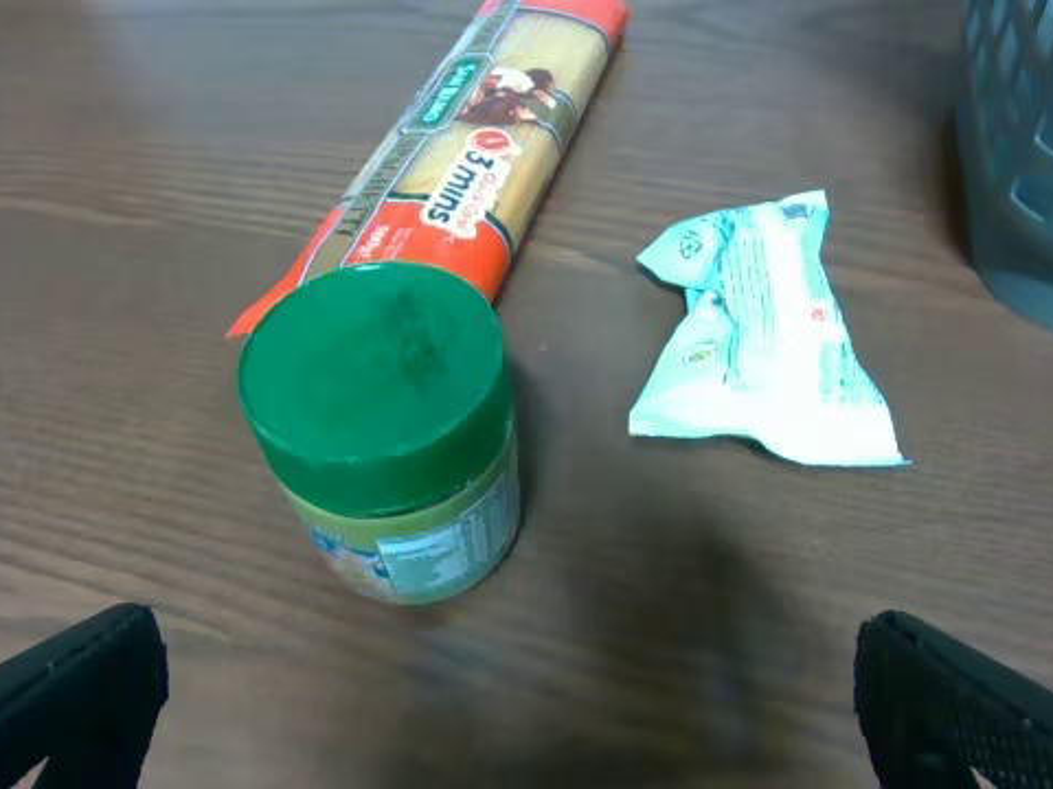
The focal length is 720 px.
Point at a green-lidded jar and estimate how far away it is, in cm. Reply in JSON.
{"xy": [374, 364], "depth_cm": 17.1}
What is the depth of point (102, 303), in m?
0.313
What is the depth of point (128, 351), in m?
0.294
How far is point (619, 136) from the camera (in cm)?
37.2
